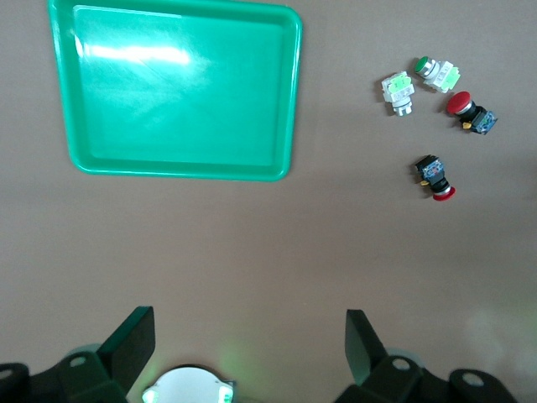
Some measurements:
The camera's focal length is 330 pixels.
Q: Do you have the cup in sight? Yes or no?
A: no
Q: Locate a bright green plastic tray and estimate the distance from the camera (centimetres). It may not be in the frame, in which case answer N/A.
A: (176, 92), 49.2cm
